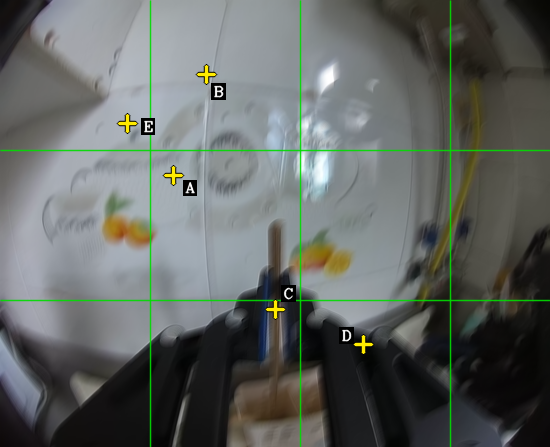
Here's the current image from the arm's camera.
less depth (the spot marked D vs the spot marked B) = the spot marked D
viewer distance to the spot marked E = 16.4 cm
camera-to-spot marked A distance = 19.6 cm
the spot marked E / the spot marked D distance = 26.4 cm
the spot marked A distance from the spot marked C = 16.4 cm
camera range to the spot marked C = 12.1 cm
